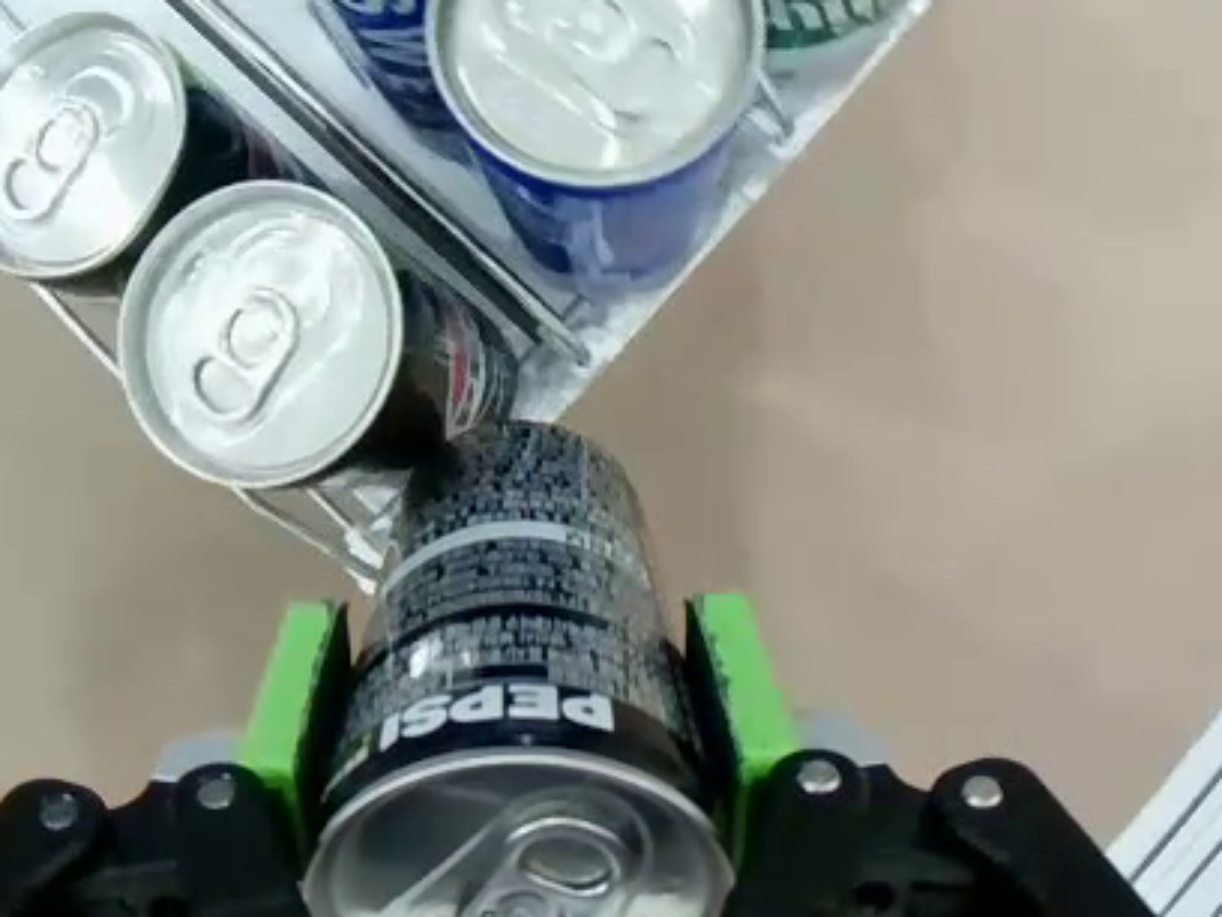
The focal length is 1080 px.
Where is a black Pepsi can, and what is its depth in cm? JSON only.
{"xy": [510, 738], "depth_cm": 10.2}
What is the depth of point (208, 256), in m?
0.18
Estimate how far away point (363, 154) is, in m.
0.30
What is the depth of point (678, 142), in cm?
16.1
